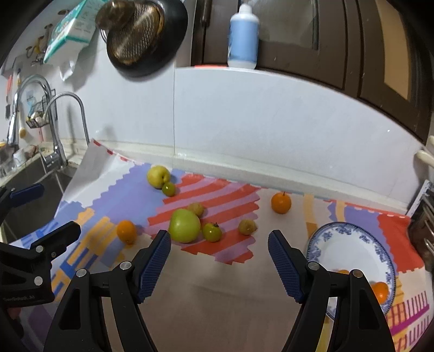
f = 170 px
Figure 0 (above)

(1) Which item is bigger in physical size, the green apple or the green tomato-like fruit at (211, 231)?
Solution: The green apple.
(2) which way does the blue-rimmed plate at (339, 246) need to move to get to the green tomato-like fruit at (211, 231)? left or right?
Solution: Left.
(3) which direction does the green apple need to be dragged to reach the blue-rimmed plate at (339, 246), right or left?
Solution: Right.
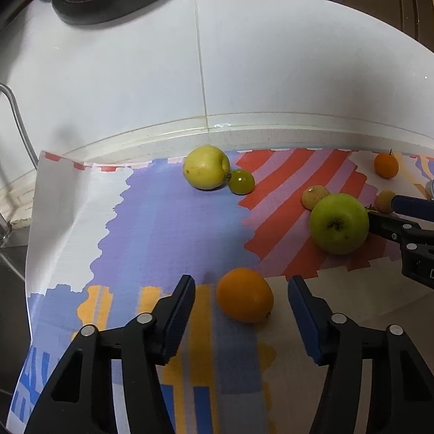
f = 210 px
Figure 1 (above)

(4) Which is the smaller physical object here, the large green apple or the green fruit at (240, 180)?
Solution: The green fruit.
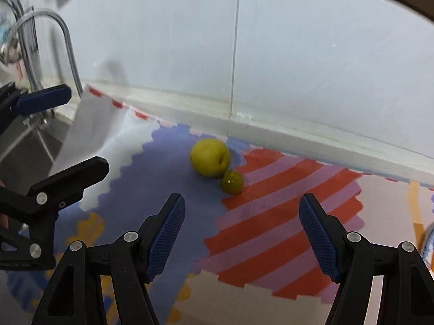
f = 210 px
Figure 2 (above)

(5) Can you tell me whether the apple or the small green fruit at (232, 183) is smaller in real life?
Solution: The small green fruit.
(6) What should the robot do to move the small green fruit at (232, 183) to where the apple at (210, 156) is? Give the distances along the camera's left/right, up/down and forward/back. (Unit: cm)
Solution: 2.6 cm to the left, then 3.1 cm up, then 0.4 cm forward.
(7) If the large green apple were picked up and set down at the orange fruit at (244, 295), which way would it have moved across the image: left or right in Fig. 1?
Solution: Left.
